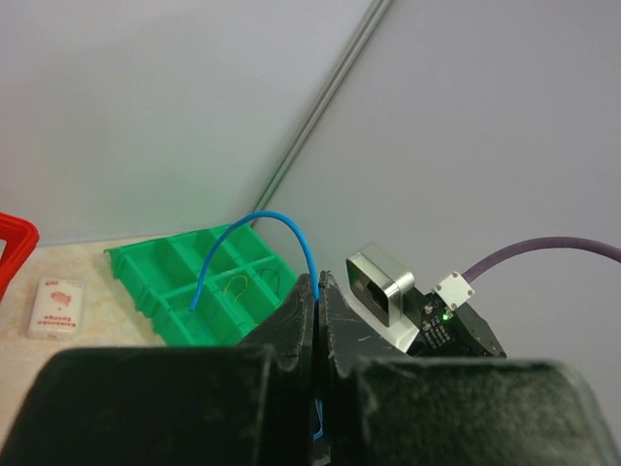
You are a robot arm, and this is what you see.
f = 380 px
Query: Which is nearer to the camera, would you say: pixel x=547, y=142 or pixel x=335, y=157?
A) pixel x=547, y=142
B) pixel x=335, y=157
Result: A
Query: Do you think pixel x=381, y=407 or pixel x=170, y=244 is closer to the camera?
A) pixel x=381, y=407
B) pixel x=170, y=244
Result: A
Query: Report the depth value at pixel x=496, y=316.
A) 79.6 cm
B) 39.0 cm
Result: A
